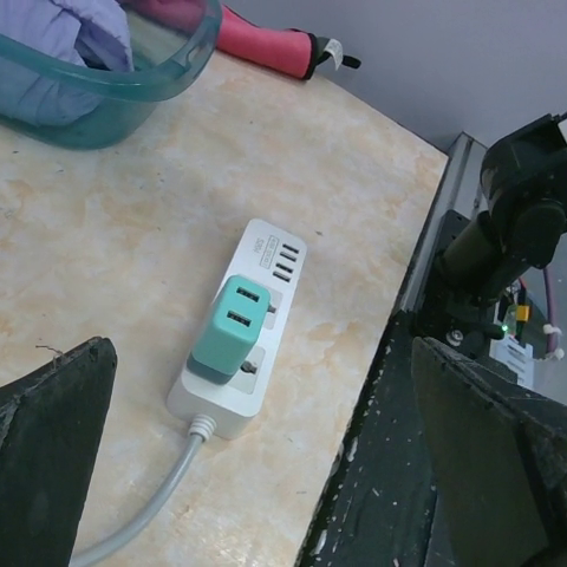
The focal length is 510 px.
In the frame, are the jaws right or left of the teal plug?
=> right
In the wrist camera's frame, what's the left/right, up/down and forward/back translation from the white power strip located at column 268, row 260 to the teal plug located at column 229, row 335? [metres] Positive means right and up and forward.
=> (-0.021, -0.042, -0.108)
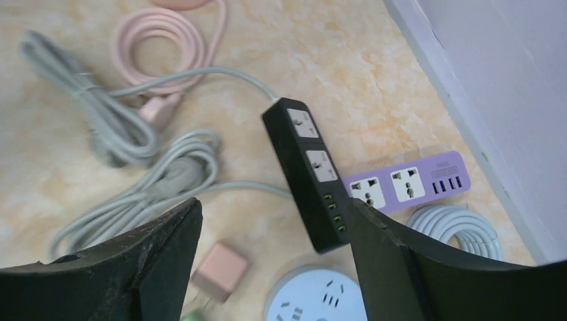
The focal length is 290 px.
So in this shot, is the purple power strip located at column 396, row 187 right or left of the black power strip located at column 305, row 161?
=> right
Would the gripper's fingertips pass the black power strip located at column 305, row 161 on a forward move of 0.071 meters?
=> No
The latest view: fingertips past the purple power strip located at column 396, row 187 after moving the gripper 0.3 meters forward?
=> Yes
